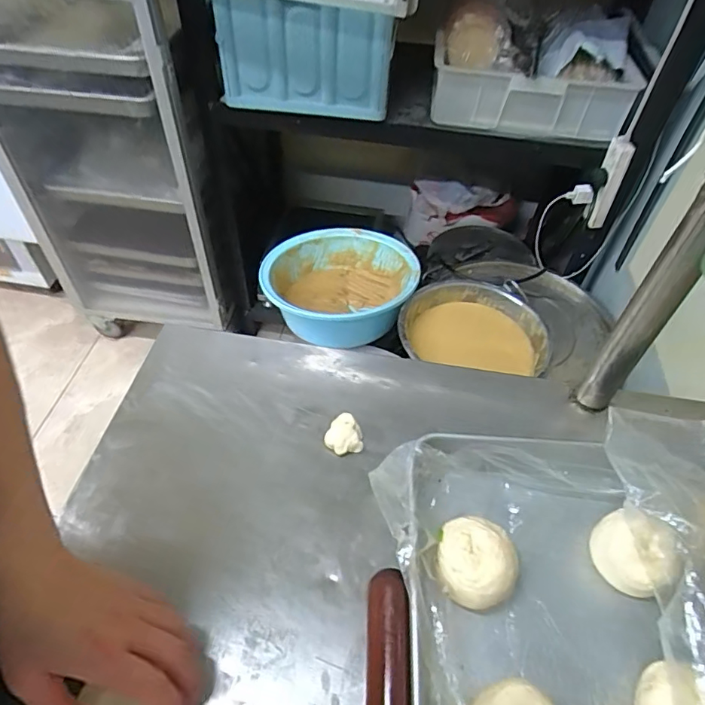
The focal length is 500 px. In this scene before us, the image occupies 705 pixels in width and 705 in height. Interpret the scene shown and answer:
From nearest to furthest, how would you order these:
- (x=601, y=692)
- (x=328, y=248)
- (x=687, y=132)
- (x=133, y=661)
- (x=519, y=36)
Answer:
(x=133, y=661), (x=601, y=692), (x=687, y=132), (x=519, y=36), (x=328, y=248)

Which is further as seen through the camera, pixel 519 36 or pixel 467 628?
pixel 519 36

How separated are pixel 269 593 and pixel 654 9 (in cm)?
128.7

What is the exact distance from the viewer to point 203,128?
1.243 meters

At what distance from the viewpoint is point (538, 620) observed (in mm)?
425

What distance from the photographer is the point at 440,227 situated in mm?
1701

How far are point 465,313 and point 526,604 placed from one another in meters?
0.796

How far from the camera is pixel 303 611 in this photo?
0.421 meters

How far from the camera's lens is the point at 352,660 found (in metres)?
0.397

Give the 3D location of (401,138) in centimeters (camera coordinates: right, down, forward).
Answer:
(11.3, -48.8, 113.9)

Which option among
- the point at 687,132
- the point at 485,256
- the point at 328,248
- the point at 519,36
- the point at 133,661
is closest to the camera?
the point at 133,661

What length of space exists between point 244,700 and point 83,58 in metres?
1.230

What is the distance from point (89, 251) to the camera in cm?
154.2

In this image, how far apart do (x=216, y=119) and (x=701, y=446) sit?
120.0 centimetres

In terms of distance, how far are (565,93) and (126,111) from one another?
0.946 meters

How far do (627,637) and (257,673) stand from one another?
0.308 m

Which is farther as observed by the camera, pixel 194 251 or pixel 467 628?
pixel 194 251

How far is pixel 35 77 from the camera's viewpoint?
44.26 inches

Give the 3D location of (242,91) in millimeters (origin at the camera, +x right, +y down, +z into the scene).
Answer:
(-253, -603, 1151)

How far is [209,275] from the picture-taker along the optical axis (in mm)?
1482

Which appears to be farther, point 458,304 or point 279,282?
point 279,282

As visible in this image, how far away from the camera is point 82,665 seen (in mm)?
315

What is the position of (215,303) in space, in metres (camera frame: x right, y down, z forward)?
(-0.426, -0.151, 1.546)
